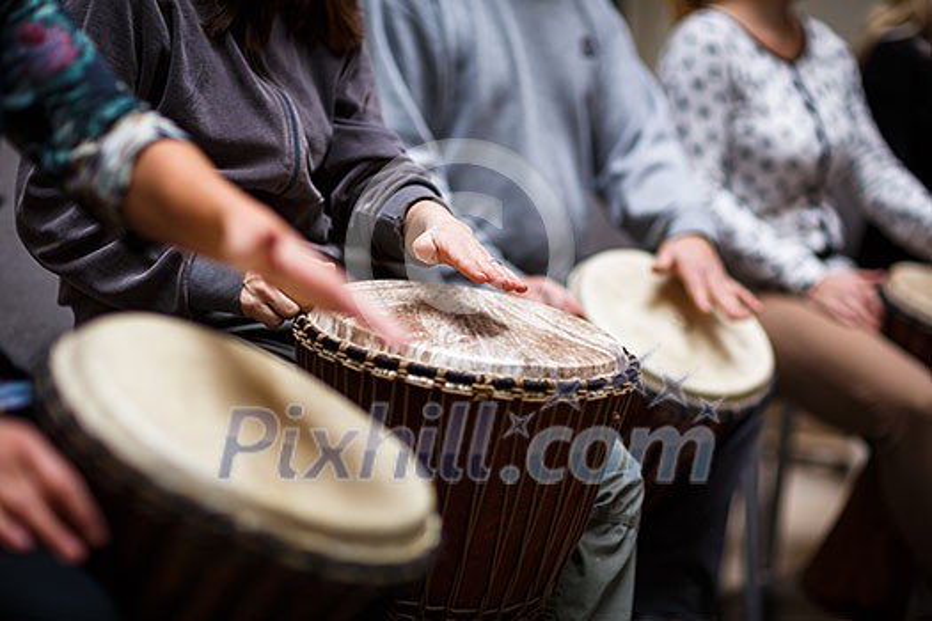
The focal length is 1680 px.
Looking through the camera, the patterned blouse at column 785, row 151 is about 2.57 m away.
The distance from the camera to the hoodie cuff at column 212, row 288 comes out to 1.68 m.
The z-distance from the camera to the drum head at column 199, row 428 is 1.28 m.
The object referred to as the drum rim at column 210, row 515 is roughly 0.31 m long.
